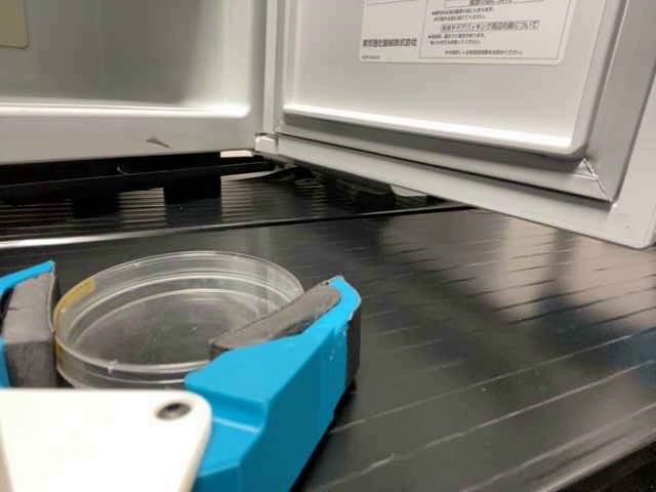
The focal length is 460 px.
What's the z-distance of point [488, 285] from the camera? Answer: Approximately 28.2 cm.
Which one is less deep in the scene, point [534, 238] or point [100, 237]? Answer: Point [100, 237].
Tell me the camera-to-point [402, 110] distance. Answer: Approximately 34.5 cm.
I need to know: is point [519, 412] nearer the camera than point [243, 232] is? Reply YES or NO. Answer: YES.
